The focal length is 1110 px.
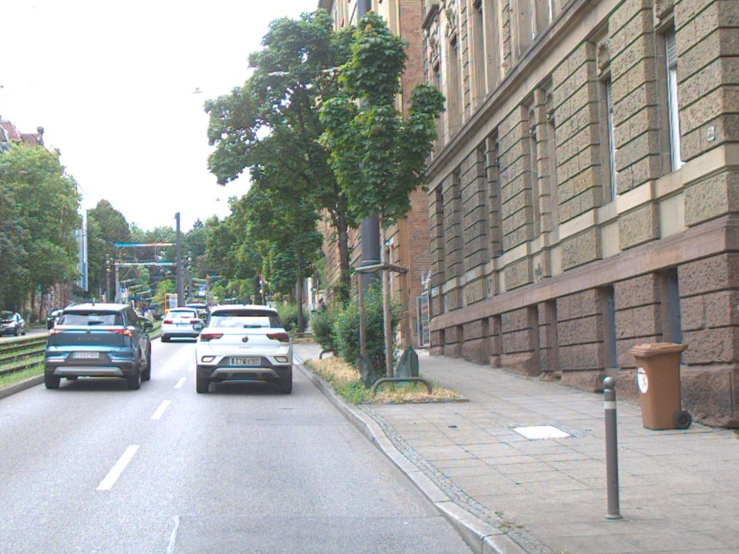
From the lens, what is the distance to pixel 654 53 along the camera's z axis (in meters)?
14.8

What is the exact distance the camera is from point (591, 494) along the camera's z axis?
8763mm

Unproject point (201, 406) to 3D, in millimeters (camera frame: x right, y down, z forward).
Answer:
(-2591, 1917, 16940)

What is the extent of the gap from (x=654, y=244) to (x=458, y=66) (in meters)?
13.9

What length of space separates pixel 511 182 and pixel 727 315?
9824 millimetres

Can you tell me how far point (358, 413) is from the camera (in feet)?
48.5

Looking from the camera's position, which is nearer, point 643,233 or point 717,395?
point 717,395

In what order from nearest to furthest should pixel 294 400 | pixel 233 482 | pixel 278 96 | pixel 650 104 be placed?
pixel 233 482
pixel 650 104
pixel 294 400
pixel 278 96

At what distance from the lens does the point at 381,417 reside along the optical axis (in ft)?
46.5

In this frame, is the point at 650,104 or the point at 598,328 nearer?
the point at 650,104

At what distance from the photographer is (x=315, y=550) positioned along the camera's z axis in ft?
23.9

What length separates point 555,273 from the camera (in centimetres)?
1953

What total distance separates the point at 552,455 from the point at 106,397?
32.8 feet

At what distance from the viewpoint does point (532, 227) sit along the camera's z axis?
2081 centimetres

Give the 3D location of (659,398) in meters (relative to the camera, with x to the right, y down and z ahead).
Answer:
(3.20, 1.29, 12.65)

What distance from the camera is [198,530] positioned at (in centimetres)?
763

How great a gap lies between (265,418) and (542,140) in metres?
7.48

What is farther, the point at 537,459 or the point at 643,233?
the point at 643,233

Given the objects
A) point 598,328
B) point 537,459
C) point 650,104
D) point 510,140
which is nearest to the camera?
point 537,459

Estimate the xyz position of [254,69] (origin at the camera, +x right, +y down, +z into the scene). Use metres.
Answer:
(-2.73, -4.73, 26.42)

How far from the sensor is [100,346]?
63.5 ft

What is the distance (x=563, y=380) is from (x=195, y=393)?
6.38m

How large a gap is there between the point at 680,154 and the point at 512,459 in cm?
565
